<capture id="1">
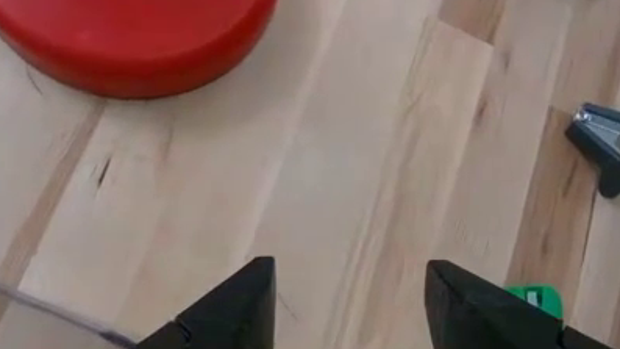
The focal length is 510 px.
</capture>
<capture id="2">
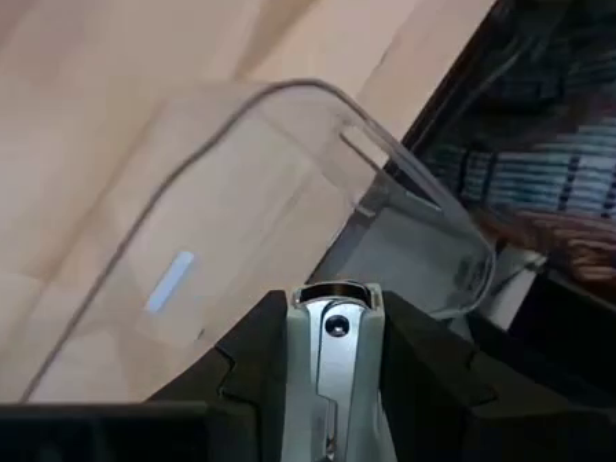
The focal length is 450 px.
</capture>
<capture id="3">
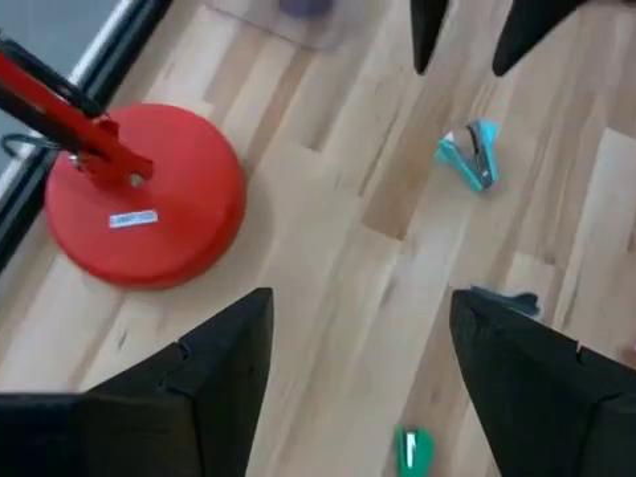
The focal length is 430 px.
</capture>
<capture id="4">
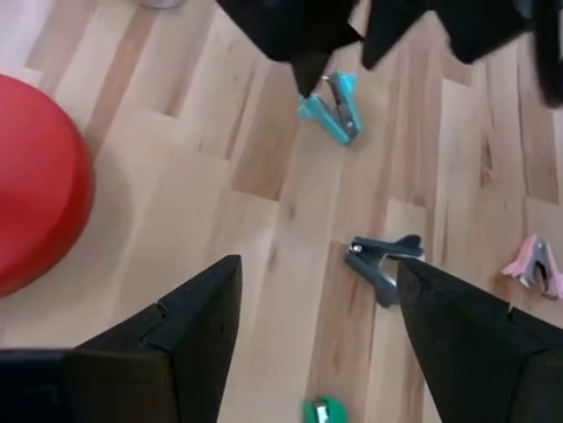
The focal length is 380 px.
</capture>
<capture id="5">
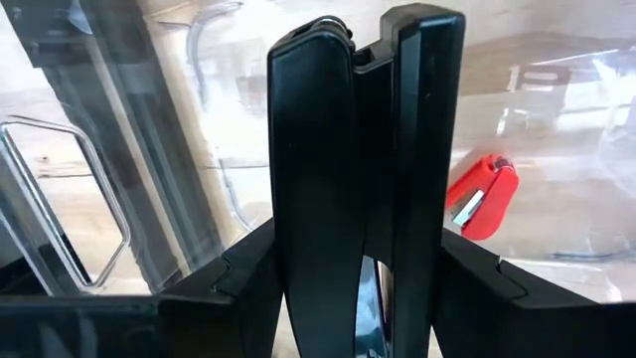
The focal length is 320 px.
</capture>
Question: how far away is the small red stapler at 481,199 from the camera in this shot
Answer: 147 mm

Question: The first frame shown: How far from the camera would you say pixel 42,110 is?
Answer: 234 mm

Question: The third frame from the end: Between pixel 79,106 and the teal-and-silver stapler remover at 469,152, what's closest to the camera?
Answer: Pixel 79,106

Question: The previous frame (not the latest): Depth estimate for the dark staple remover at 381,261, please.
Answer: 278 mm

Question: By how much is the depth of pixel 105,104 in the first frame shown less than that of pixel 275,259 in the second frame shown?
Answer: 59 mm

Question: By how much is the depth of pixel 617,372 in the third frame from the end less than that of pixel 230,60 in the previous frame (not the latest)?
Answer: 256 mm

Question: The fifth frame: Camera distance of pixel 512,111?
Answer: 142 mm

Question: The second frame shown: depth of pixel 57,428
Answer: 33 mm

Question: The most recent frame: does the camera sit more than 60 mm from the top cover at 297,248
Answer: Yes

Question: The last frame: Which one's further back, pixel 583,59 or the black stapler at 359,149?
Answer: Pixel 583,59

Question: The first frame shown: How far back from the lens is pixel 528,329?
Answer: 72 mm

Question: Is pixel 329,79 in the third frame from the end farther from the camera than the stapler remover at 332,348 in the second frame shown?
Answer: Yes

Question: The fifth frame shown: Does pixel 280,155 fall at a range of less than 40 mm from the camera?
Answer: No

